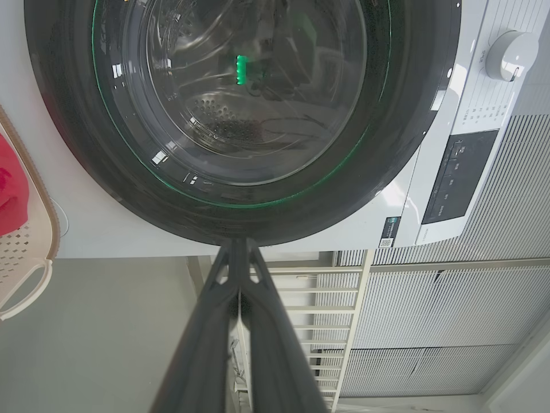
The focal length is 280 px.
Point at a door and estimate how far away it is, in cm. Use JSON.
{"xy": [411, 114], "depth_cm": 33.7}
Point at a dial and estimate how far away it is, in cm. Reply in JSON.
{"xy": [510, 54], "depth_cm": 32.8}
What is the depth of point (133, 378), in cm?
98.0
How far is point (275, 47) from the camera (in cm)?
35.1
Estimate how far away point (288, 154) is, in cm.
40.8
